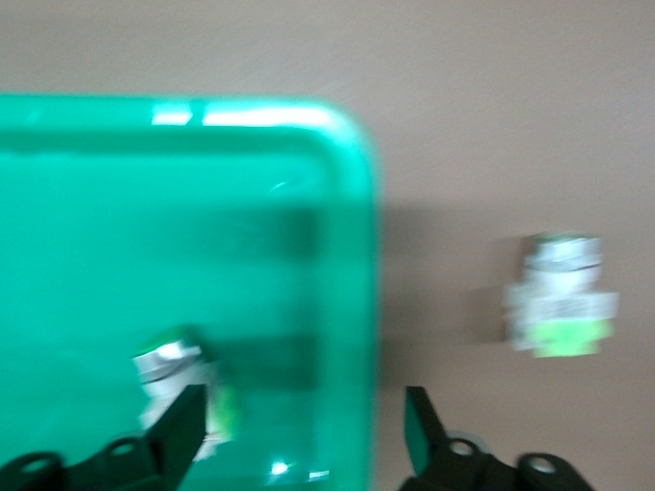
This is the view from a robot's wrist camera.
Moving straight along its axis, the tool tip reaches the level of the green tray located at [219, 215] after 5 centimetres.
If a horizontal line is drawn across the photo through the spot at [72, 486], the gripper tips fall above it.
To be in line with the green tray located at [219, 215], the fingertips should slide 5 centimetres left.
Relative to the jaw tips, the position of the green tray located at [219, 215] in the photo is higher.
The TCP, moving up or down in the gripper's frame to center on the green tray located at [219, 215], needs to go 8 centimetres up.
